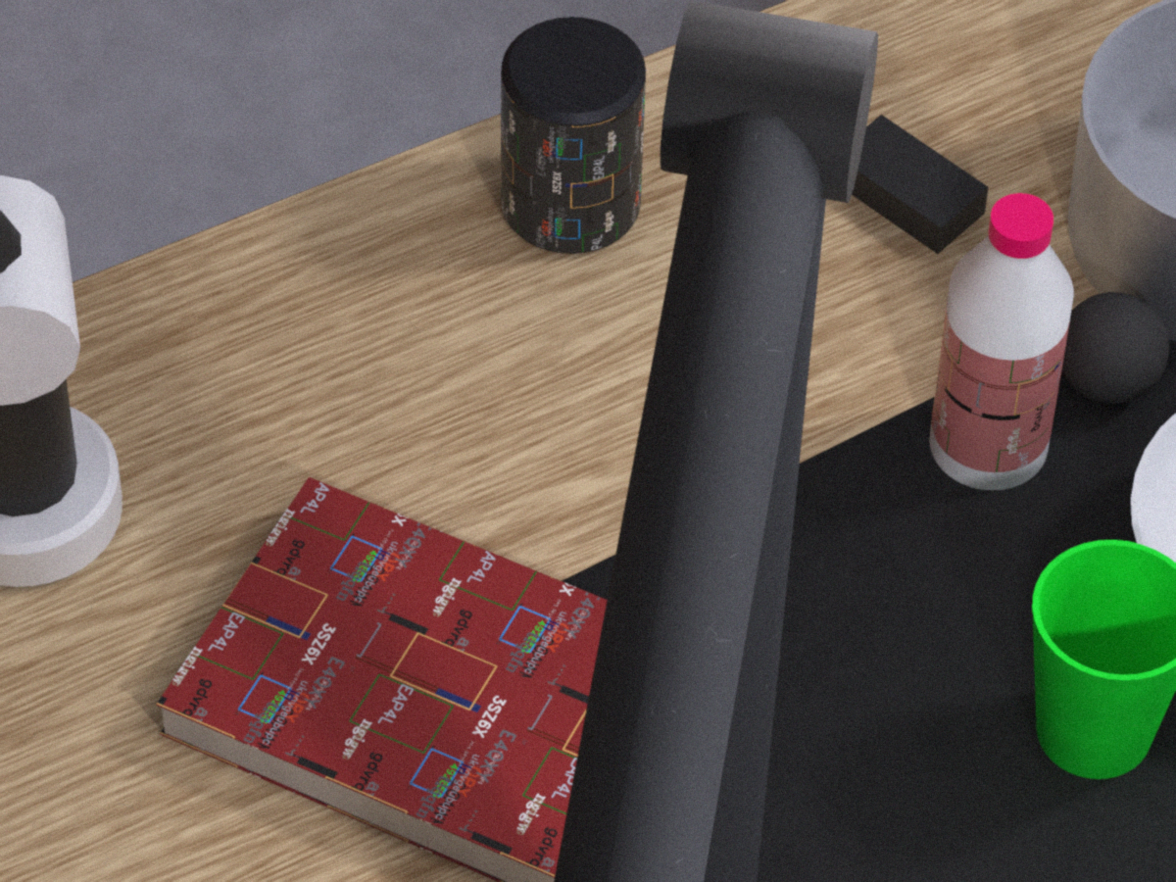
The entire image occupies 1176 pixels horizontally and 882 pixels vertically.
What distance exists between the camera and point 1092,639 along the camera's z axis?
208.1cm

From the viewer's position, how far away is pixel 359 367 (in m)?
2.221

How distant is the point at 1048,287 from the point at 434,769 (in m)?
0.374

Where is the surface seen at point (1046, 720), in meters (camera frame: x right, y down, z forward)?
(0.218, 0.133, 2.058)

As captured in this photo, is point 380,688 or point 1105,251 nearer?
point 380,688

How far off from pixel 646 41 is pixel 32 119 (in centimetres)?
49.6

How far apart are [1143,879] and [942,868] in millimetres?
95

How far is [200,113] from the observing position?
3432mm

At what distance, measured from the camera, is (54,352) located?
2.002 m

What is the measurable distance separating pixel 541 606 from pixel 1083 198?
1.217ft

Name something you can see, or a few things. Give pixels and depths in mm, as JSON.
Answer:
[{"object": "can", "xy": [571, 134], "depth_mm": 2189}, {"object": "bottle", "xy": [1002, 351], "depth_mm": 2090}]

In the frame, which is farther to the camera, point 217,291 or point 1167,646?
point 217,291

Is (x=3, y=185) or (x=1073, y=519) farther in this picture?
(x=1073, y=519)

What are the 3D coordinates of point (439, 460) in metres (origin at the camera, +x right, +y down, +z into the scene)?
(-0.075, 0.010, 2.186)

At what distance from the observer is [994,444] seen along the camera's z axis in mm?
2149

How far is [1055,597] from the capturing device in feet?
6.704

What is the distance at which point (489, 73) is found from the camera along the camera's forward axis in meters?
3.462

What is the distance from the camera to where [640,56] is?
86.98 inches
